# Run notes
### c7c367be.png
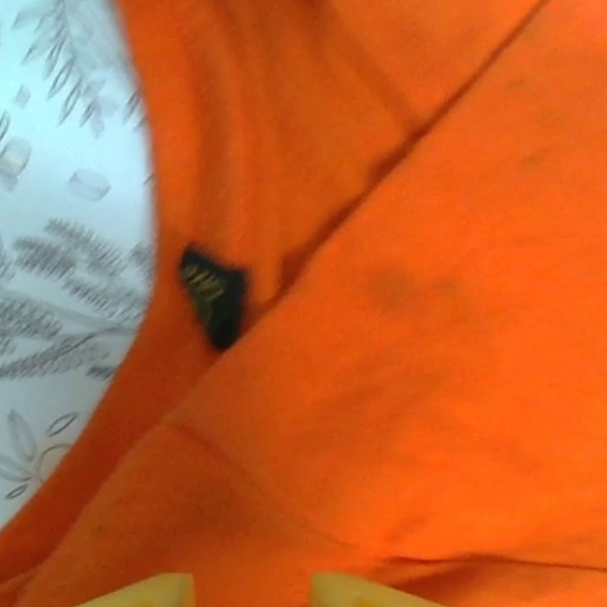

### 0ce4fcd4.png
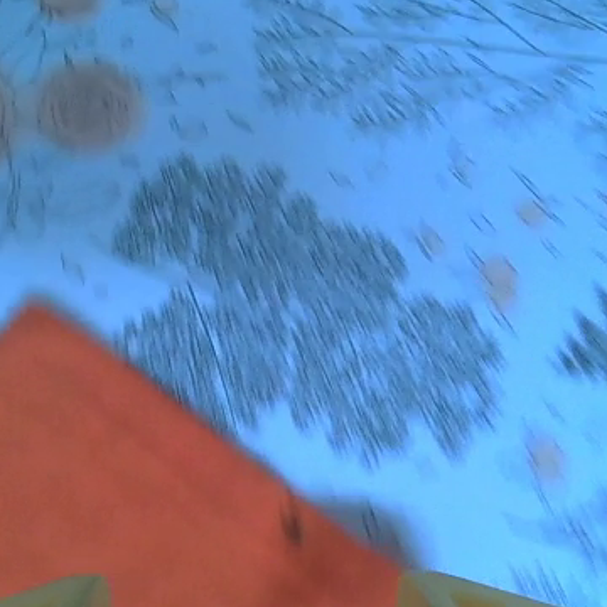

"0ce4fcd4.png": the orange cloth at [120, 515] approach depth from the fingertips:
3 inches.
